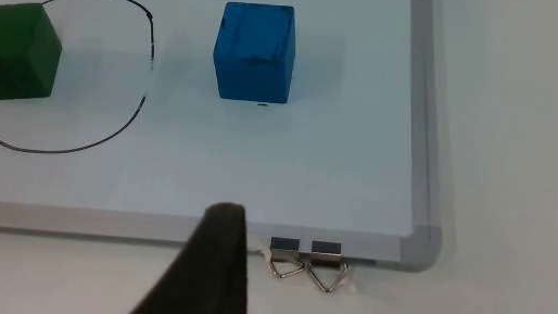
<question>Which direction, right or left, would you tug the green cube seen at x=10, y=52 to get it nearer the middle of the image?</question>
<answer>right</answer>
<question>If this photo were printed as a transparency, would the green cube seen at x=10, y=52 appear on the left or right when viewed face-up?</question>
<answer>left</answer>
